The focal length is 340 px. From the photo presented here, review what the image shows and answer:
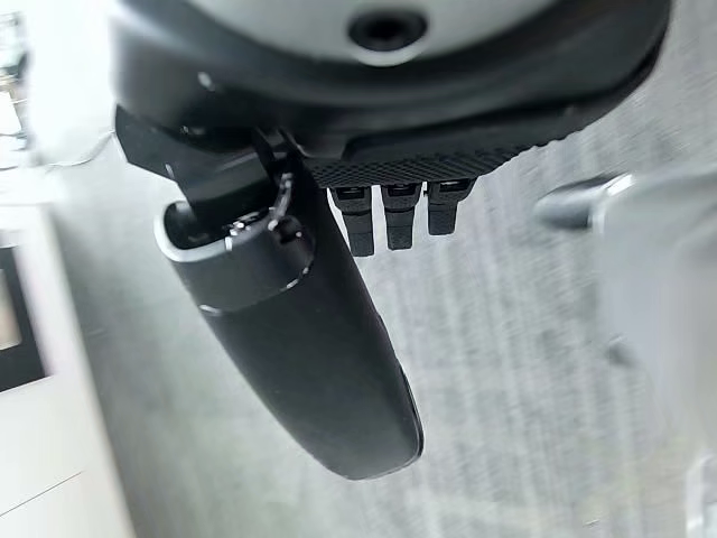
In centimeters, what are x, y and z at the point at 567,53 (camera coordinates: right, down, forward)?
(2.9, -3.1, 4.6)

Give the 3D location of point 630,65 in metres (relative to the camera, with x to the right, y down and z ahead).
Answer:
(0.040, -0.031, 0.049)

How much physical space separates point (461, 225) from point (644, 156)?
274 millimetres

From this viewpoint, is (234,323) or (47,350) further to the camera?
(47,350)

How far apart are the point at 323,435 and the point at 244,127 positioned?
8.2cm

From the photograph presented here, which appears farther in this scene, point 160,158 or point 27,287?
point 27,287

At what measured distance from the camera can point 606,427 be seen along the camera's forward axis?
56.5 centimetres

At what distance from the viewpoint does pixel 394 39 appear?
45 mm

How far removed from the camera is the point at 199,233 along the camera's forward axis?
0.228 feet

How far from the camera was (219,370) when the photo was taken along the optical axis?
3.513ft

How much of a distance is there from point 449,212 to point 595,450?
0.653 metres

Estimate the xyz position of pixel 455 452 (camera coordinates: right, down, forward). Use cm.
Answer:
(20.6, 36.8, 71.6)

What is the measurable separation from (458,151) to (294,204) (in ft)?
0.112

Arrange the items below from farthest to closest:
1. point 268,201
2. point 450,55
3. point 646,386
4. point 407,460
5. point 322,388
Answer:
point 646,386, point 407,460, point 322,388, point 268,201, point 450,55

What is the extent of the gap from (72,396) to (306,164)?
173.4 centimetres

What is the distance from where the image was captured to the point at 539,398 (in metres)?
0.613

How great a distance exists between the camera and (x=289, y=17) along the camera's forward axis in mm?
41

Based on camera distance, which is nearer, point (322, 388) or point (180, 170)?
point (180, 170)

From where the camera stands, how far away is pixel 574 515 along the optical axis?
613 millimetres

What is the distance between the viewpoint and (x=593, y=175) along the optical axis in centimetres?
51.5

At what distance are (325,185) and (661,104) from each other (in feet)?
2.006

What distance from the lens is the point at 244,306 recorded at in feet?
0.234

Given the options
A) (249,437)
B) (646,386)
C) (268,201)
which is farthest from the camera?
(249,437)
